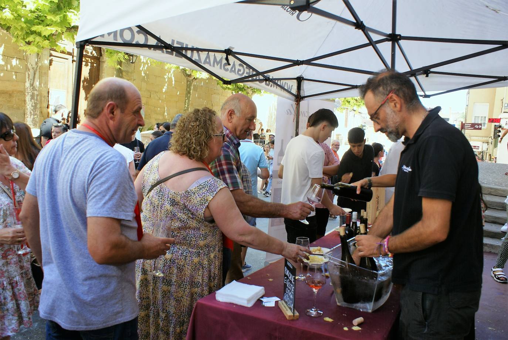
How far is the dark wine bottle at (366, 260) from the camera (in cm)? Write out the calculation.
Edges: (360, 223), (372, 271)
Real span ≈ 28.4 cm
Span in the image = √((372 − 360)² + (271 − 223)²) = 49 px
Focal length ≈ 370 px
Distance from the camera = focal length × real span / span in the image = 370 × 28.4 / 49 = 214.4 cm
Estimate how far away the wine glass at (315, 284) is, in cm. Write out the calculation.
Edges: (316, 263), (316, 317)
Real span ≈ 27.1 cm
Span in the image = 317 − 263 = 54 px
Distance from the camera = focal length × real span / span in the image = 370 × 27.1 / 54 = 185.7 cm
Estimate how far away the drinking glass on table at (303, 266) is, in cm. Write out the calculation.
Edges: (302, 236), (302, 281)
Real span ≈ 27.6 cm
Span in the image = 281 − 236 = 45 px
Distance from the camera = focal length × real span / span in the image = 370 × 27.6 / 45 = 226.9 cm
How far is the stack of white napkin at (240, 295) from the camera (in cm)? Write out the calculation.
Edges: (219, 289), (260, 297)
Real span ≈ 22.1 cm
Span in the image = √((260 − 219)² + (297 − 289)²) = 42 px
Distance from the camera = focal length × real span / span in the image = 370 × 22.1 / 42 = 194.7 cm
